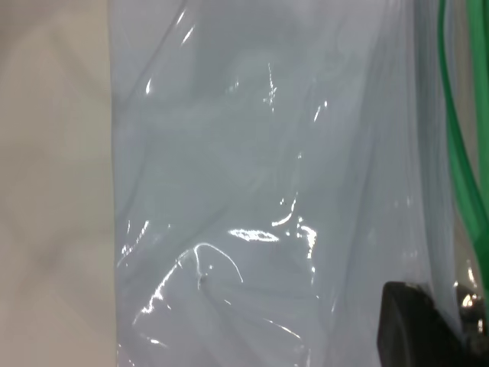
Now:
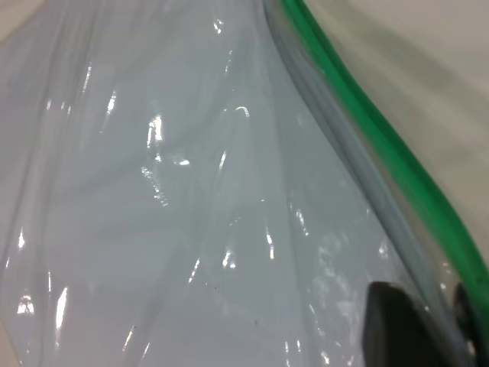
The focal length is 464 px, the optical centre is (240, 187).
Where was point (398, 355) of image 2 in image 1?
on the gripper
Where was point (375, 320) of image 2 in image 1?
on the gripper
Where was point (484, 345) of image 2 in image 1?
on the gripper
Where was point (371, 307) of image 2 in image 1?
on the gripper
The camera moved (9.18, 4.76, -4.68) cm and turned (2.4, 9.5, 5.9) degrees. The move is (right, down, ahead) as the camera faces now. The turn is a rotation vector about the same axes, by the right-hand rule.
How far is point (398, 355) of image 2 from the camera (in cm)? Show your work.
In image 1: it moves with the camera, so can't triangulate
Depth ≈ 8.9 cm
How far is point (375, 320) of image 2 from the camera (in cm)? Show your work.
In image 1: it moves with the camera, so can't triangulate
Depth ≈ 10.9 cm
